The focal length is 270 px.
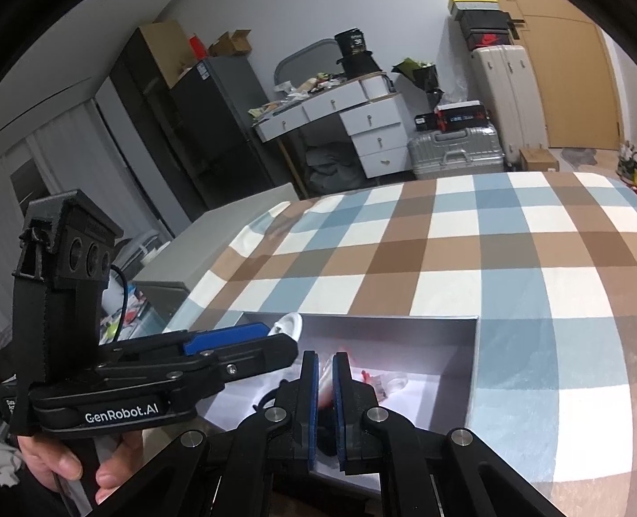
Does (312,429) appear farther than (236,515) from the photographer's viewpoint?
Yes

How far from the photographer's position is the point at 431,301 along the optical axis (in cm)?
23.1

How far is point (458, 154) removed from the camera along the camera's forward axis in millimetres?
1133

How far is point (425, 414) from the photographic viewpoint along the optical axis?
148 mm

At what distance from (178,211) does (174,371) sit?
10.072ft

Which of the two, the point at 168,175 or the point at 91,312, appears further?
the point at 168,175

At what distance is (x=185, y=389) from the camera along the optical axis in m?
0.083

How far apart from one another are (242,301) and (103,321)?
3.285 ft

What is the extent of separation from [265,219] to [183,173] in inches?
90.50

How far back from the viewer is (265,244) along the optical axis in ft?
1.669

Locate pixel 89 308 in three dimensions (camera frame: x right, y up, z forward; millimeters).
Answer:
(-130, -23, 113)

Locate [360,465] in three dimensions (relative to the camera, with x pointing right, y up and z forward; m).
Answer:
(0.012, -0.057, 0.059)

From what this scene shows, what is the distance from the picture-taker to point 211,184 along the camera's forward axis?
7.588 feet

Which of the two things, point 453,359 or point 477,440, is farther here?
point 453,359

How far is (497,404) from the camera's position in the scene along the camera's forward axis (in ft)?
0.423

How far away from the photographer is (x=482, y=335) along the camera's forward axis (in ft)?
0.582

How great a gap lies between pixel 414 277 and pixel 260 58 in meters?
2.362

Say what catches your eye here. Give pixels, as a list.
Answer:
- open grey box (468,371)
